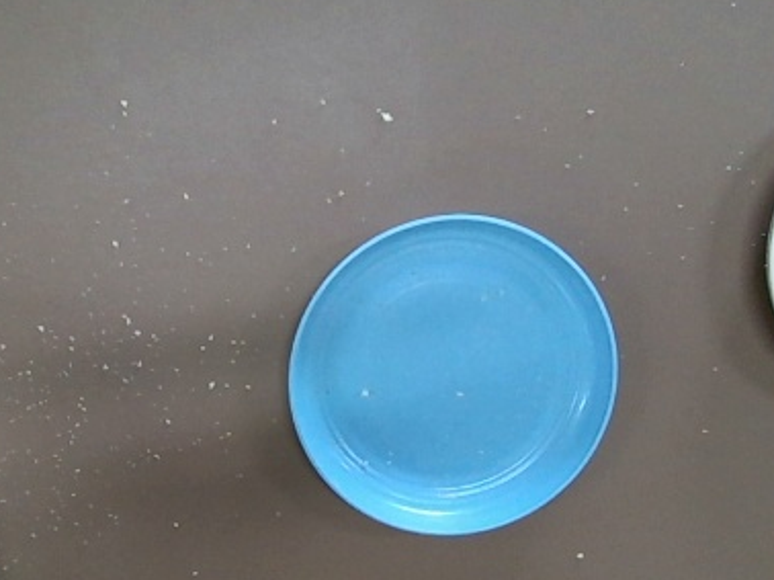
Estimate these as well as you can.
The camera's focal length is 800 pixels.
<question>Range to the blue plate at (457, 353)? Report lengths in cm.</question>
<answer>49.2</answer>
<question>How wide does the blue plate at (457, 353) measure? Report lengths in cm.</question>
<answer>19.9</answer>
